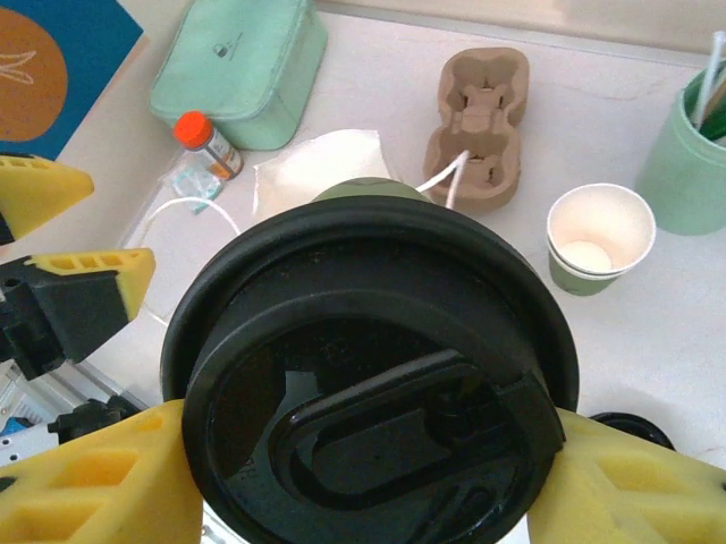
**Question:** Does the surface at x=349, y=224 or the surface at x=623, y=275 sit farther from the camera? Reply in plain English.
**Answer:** The farther one is the surface at x=623, y=275.

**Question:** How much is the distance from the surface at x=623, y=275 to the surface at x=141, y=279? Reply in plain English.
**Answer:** Close to 48.5 centimeters.

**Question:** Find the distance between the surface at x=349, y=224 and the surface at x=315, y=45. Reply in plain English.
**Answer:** About 74.0 centimeters apart.

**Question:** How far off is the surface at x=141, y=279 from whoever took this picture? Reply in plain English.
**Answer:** It's 25.1 centimeters away.

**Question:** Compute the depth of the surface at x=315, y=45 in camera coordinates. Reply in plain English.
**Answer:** The depth is 72.2 centimeters.

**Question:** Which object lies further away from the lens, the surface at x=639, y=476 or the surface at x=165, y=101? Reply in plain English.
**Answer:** The surface at x=165, y=101 is further away.

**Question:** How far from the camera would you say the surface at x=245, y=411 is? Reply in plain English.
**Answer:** Approximately 7.8 centimeters.

